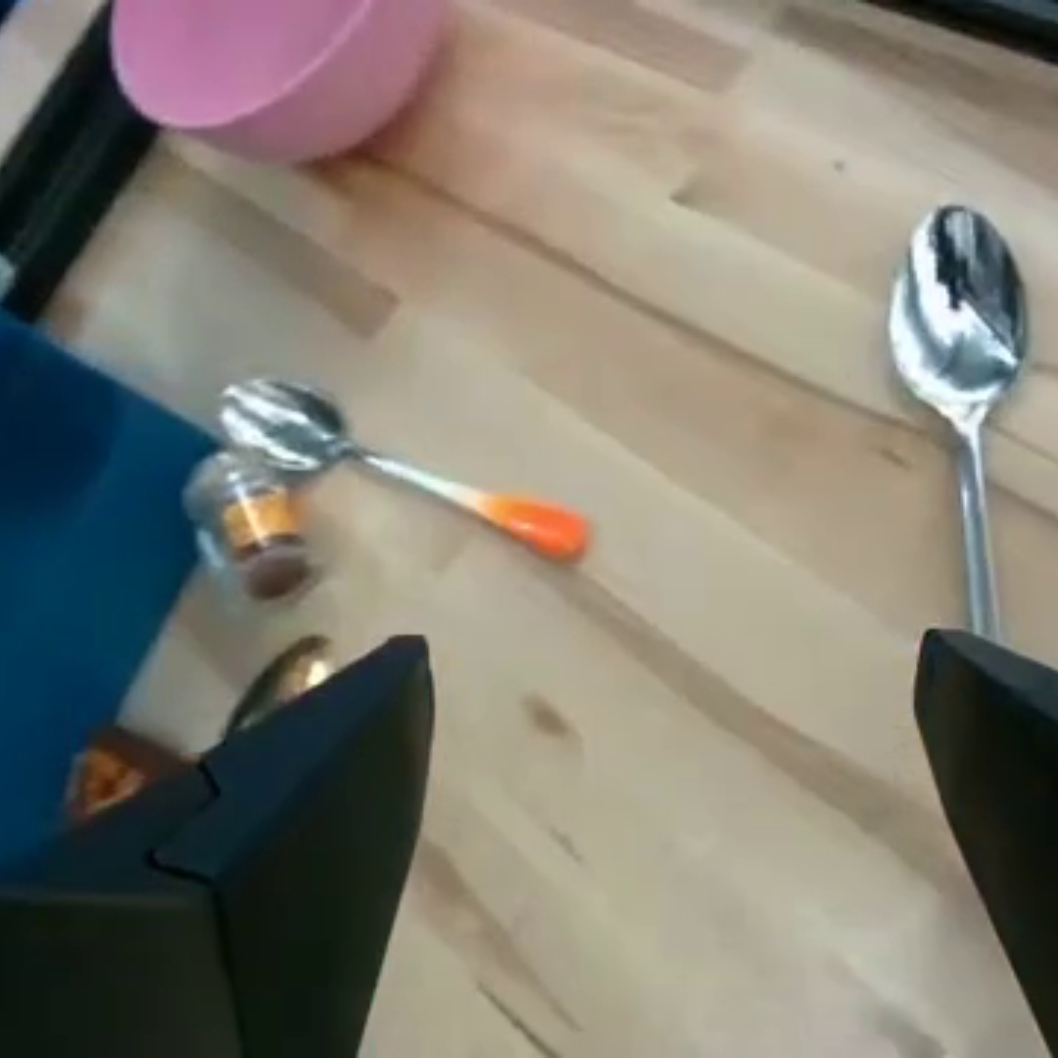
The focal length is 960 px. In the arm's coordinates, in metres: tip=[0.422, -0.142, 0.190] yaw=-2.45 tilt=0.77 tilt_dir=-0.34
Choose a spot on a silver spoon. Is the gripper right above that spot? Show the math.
Silver spoon: at (962, 324)
Where the gripper would land: (941, 755)
Offset right in the image ≈ 0.020 m
Offset up in the image ≈ 0.125 m
Image right, in the arm's axes = (cos(yaw), sin(yaw)) = (cos(-2.45), sin(-2.45)) = (-0.770, -0.638)
Image up, in the arm's axes = (-sin(yaw), cos(yaw)) = (0.638, -0.770)
Move = offset right * image right + offset up * image up = 0.020 * (-0.770, -0.638) + 0.125 * (0.638, -0.770) = (0.064, -0.109) m
New position = tip + move = (0.422, -0.142) + (0.064, -0.109) = (0.486, -0.251) m
Distance to move = sqrt(0.064^2 + (-0.109)^2) = 0.126 m
Lined up (within 0.02 m)? 0.126 >= 0.02, so no
